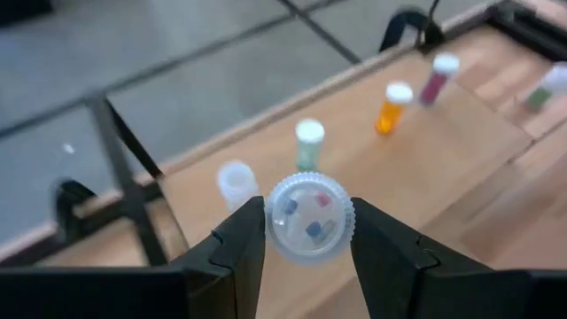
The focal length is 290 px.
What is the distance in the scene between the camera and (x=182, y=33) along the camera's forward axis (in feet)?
6.206

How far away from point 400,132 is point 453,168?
0.232ft

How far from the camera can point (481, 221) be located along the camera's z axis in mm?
335

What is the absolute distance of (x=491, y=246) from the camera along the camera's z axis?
0.320 m

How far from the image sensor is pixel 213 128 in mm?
1476

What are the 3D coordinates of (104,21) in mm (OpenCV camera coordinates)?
(-1241, -959, 1944)

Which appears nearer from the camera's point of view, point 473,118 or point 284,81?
point 473,118

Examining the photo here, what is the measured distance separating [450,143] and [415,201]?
96mm

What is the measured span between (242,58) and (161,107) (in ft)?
1.882

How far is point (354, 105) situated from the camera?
0.370 meters

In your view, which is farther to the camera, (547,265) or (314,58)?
(314,58)

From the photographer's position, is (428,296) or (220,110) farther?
(220,110)

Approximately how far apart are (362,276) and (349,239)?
0.50 inches

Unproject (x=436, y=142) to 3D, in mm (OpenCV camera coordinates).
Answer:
(179, -23, 338)

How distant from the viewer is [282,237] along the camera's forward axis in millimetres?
99

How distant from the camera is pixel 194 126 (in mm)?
1485

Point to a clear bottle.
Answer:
(309, 217)

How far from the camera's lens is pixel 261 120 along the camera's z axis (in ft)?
1.221
